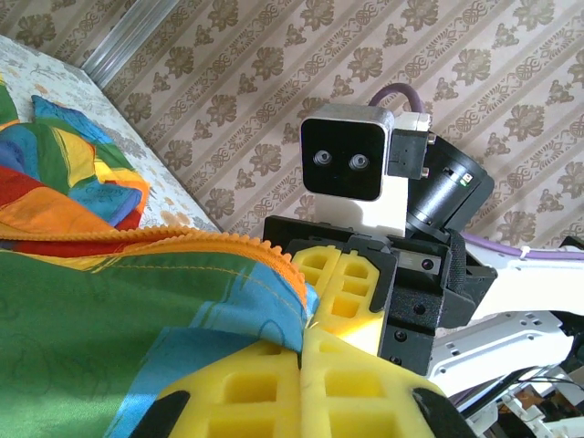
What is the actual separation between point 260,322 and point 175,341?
0.075ft

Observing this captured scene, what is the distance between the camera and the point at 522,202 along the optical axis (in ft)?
2.140

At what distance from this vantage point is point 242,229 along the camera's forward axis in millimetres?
753

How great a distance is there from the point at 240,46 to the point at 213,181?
0.282 metres

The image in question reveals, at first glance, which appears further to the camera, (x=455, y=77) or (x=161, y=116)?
(x=161, y=116)

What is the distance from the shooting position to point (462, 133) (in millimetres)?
660

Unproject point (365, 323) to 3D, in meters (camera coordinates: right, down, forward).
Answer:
(0.026, 0.038, 0.131)

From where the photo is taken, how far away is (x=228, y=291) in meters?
0.085

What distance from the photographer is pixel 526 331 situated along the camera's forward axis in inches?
15.54

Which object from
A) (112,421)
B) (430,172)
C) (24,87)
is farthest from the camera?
(24,87)

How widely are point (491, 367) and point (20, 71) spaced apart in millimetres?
751

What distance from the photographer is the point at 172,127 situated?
766mm

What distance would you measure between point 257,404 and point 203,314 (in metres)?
0.029

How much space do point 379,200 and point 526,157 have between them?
60.2 cm

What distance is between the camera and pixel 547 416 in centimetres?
102.7

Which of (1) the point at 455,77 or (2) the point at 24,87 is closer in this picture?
(2) the point at 24,87

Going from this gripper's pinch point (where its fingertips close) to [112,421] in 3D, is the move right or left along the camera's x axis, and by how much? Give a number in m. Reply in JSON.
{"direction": "left", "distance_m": 0.043}

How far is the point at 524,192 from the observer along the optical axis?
65.0 cm

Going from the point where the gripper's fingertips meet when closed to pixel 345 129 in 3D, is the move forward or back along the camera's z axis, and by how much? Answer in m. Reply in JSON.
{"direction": "forward", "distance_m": 0.068}

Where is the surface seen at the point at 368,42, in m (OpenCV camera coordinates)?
(0.140, -0.340, 0.678)

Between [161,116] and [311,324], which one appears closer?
[311,324]

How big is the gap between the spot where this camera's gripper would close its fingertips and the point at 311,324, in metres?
0.036

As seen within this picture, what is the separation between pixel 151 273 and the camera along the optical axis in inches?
3.83

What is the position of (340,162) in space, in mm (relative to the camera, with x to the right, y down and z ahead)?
(22, -27, 171)

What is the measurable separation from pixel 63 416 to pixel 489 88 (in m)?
0.755

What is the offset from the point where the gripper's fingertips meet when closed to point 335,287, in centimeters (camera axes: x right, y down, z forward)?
(1.5, -0.6, 5.2)

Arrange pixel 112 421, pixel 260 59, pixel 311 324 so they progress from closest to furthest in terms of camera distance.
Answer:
pixel 112 421 → pixel 311 324 → pixel 260 59
